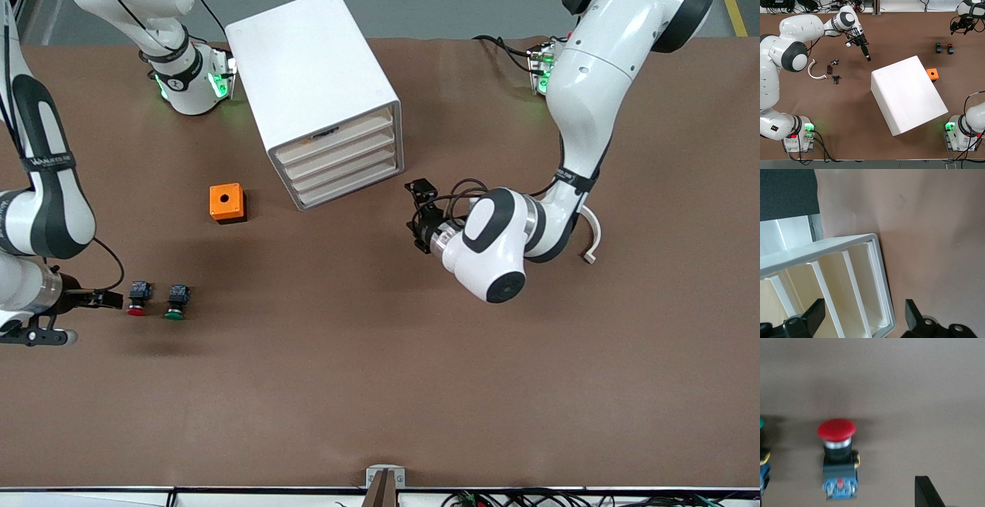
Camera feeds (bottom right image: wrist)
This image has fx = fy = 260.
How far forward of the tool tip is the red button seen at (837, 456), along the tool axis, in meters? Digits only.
0.100
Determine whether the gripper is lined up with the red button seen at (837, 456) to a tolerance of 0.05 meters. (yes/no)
Yes
